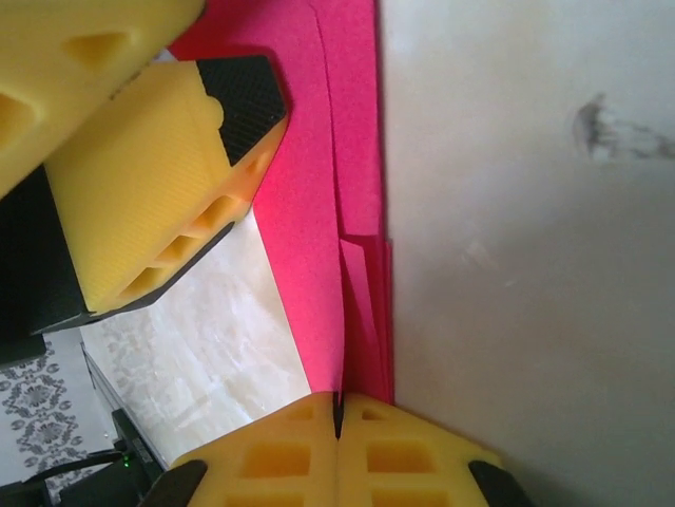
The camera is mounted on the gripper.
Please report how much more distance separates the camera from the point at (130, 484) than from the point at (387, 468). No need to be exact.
roughly 27 cm

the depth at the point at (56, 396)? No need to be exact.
roughly 59 cm

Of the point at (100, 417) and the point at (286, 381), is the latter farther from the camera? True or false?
false

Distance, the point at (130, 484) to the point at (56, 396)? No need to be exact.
roughly 34 cm

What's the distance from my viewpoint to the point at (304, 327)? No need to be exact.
roughly 10 cm

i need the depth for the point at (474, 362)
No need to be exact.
roughly 7 cm

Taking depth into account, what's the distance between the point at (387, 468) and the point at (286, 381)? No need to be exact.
roughly 5 cm

